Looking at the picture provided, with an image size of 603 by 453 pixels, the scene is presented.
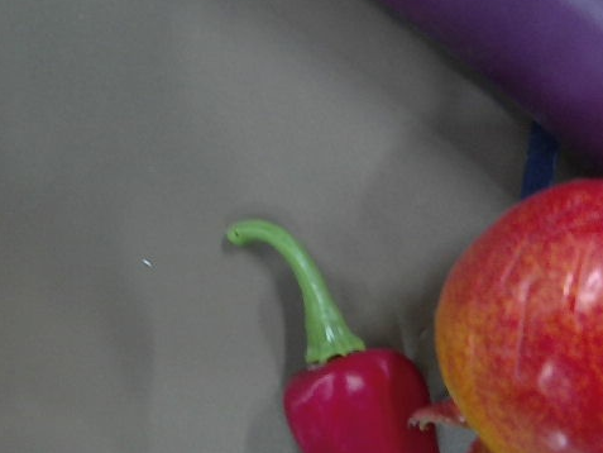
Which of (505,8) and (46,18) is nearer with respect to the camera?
(505,8)

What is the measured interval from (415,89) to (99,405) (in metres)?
0.145

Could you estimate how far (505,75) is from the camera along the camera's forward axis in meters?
0.168

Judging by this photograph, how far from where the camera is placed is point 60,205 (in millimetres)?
190

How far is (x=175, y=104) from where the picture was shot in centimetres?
18.7

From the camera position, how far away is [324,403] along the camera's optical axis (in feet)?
0.562

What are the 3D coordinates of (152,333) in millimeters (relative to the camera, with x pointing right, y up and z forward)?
(-49, -35, 192)

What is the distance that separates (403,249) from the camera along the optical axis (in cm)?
18.8

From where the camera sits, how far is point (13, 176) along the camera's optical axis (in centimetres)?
18.9

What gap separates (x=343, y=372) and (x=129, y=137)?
0.324 ft

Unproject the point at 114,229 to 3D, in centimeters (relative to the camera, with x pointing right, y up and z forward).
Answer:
(-6.0, -0.1, 19.0)

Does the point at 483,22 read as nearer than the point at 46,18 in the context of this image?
Yes

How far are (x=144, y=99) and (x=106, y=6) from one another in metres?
0.030

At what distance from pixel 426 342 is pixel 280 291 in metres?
0.051

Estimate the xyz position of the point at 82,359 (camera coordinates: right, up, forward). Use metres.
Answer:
(-0.071, -0.044, 0.193)

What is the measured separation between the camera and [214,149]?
187mm

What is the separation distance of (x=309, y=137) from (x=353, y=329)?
0.064 meters

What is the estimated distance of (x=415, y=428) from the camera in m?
0.175

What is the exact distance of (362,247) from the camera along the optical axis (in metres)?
0.188

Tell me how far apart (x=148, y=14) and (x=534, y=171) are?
0.131 metres
